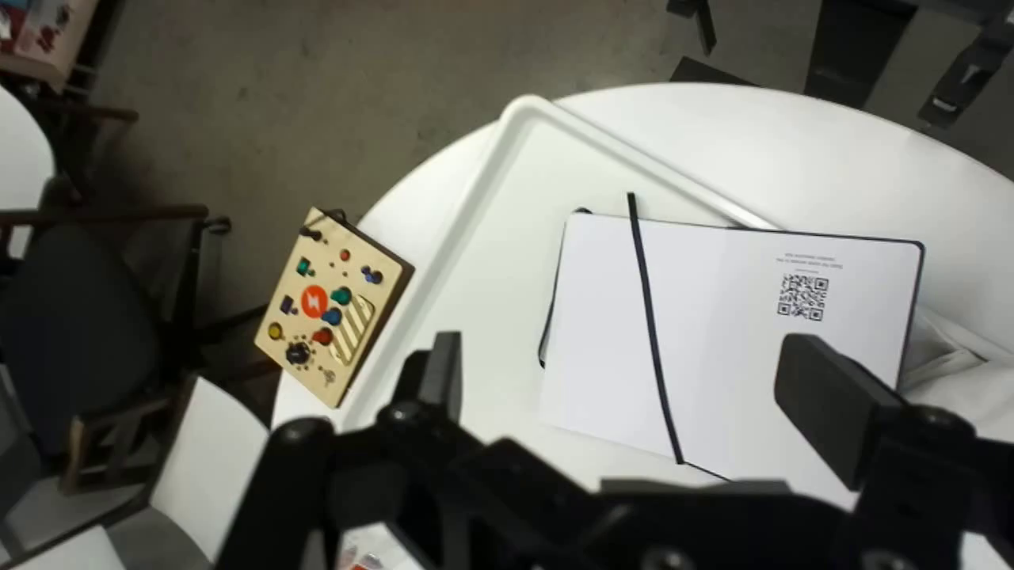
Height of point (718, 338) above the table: 1 in
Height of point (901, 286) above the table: 3 in
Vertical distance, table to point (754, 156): 0 in
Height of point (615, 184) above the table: 0 in
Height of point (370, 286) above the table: 1 in
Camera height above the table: 22 in
